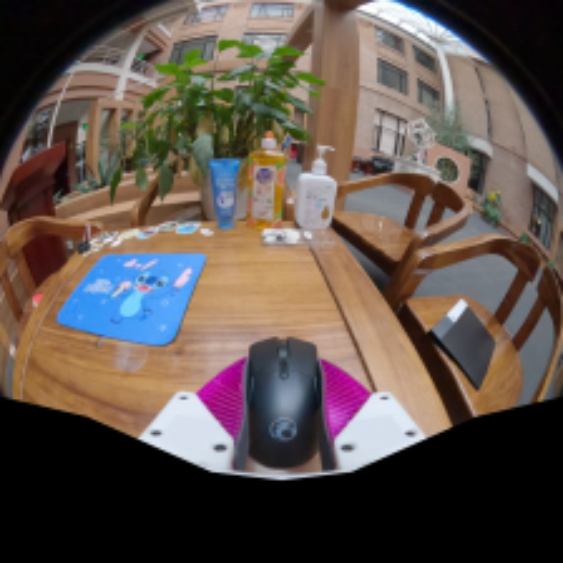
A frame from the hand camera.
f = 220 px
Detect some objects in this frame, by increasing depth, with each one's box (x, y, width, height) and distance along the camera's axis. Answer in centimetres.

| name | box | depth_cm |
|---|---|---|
| blue mouse pad | [58, 254, 148, 90] | 27.2 |
| yellow liquid bottle | [246, 131, 41, 98] | 40.3 |
| blue squeeze tube | [209, 158, 32, 71] | 41.6 |
| white pump bottle | [294, 146, 43, 83] | 45.2 |
| wooden chair | [332, 173, 141, 103] | 87.6 |
| wooden chair | [131, 176, 70, 50] | 145.4 |

